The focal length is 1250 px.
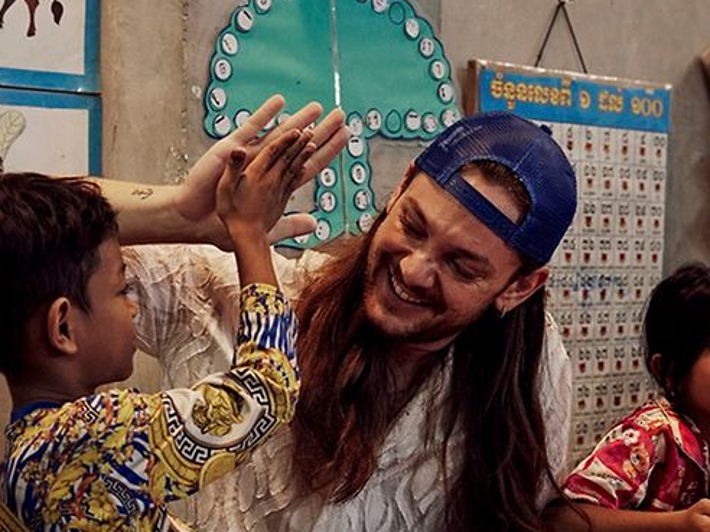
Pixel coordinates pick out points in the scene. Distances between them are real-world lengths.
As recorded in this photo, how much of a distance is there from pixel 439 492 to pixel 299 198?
102cm

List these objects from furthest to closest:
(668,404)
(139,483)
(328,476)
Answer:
(668,404) > (328,476) > (139,483)

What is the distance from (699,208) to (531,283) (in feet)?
6.55

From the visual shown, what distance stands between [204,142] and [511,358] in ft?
3.22

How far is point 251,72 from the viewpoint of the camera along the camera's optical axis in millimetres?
2766

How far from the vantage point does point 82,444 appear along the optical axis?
1405 millimetres

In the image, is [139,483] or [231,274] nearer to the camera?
[139,483]

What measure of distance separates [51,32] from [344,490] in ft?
3.92

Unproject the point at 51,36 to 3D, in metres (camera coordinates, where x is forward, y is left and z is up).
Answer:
(2.54, 0.60, 0.46)

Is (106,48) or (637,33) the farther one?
(637,33)

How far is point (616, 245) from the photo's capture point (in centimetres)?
356

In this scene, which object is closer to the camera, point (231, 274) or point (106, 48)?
point (231, 274)

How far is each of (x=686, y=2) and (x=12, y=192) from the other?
8.97 feet

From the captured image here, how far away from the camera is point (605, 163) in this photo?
3.51 m

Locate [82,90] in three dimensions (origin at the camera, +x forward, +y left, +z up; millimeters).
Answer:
(2582, 551, 356)

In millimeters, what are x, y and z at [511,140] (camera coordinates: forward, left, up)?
(1898, -237, 189)

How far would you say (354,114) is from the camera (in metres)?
2.91

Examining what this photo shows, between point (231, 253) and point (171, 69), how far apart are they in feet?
2.34

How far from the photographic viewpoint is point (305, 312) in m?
2.02

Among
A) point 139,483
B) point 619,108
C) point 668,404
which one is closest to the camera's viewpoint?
point 139,483

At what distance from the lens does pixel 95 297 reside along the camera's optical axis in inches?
60.8

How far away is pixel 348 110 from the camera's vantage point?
2.90 metres

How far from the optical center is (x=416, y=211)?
1.89 m
